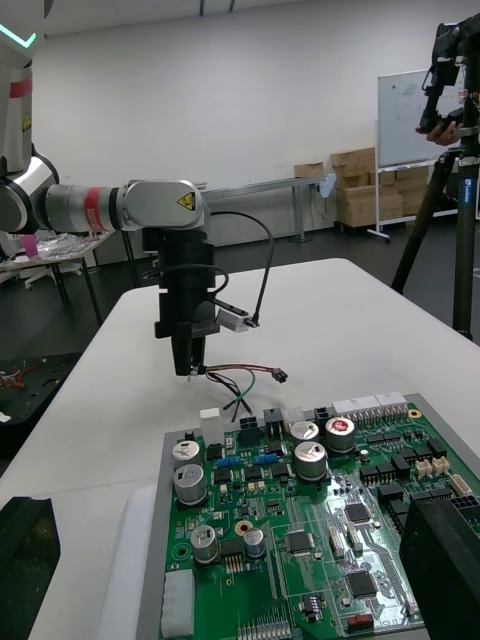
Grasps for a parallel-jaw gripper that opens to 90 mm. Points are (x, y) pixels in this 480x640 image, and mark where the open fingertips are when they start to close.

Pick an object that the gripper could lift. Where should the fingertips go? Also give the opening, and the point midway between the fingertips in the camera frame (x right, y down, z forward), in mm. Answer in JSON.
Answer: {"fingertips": [[238, 415], [251, 461]], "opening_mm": 49, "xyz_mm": [7, 79, 269]}

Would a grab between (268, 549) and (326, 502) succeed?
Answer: No

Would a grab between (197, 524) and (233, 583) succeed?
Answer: Yes

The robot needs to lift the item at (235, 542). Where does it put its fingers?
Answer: [[184, 523], [277, 585]]

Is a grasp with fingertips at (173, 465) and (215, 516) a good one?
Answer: No

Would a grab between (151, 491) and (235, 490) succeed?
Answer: Yes

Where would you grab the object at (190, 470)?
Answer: [[158, 502], [225, 481]]

